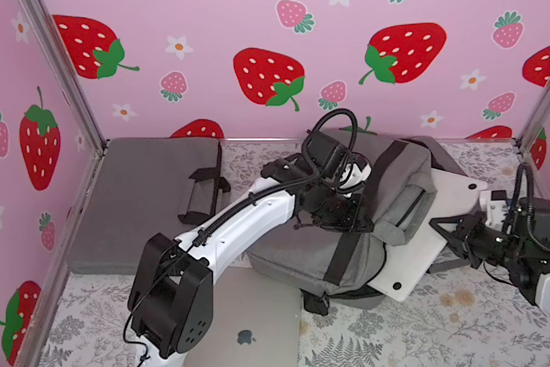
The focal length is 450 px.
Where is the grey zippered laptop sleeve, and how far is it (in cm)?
(135, 185), 108.8 cm
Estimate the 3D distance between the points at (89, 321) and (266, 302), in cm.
36.3
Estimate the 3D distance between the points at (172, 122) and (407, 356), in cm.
82.6
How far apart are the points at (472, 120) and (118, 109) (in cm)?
95.9
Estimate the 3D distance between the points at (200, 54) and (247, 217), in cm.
61.3
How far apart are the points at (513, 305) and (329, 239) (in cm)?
41.6
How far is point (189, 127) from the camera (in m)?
1.248
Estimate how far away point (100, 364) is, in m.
0.865
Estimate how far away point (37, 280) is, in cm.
100.2
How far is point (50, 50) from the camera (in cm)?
101.0
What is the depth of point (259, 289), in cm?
95.1
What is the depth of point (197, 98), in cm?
117.4
